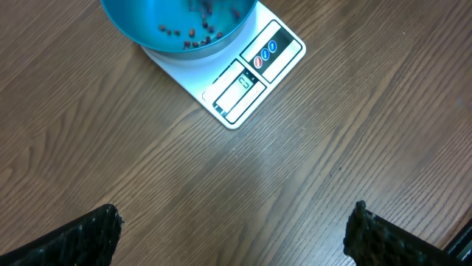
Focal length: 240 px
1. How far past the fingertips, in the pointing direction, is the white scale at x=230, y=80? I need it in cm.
23.9 cm
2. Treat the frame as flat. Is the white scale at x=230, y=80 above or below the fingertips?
above
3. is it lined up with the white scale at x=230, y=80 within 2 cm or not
yes
